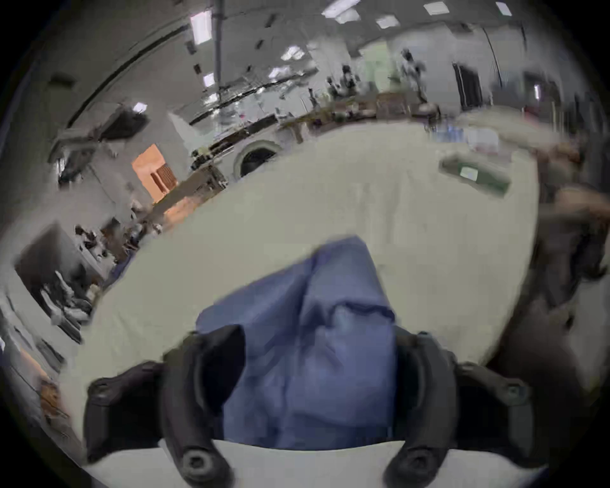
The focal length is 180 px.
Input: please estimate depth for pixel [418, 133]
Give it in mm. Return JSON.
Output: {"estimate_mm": 507}
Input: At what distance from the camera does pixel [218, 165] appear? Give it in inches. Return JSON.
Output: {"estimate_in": 46.4}
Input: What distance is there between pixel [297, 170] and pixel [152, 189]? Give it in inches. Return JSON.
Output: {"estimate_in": 266.9}
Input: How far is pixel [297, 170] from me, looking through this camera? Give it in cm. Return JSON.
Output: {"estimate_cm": 58.5}
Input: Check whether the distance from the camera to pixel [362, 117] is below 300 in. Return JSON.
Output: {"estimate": true}
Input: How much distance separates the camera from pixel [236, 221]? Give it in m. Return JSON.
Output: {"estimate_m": 0.459}
